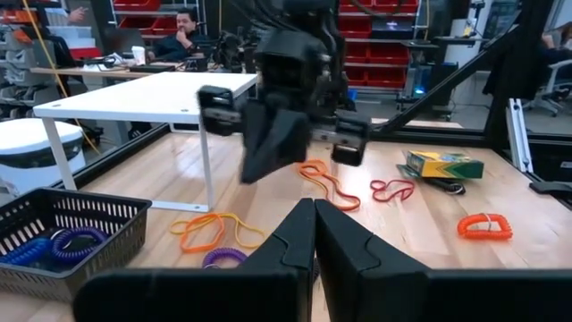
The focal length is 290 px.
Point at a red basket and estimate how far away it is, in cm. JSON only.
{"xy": [386, 53], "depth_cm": 366.2}
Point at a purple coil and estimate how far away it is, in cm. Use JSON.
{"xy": [221, 253], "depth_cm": 31.5}
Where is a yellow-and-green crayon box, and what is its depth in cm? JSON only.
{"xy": [433, 165], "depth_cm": 46.1}
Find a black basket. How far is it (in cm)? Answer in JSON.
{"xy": [48, 210], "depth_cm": 34.4}
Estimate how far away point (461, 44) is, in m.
3.151
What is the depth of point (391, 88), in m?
3.754
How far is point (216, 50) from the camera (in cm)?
210.8
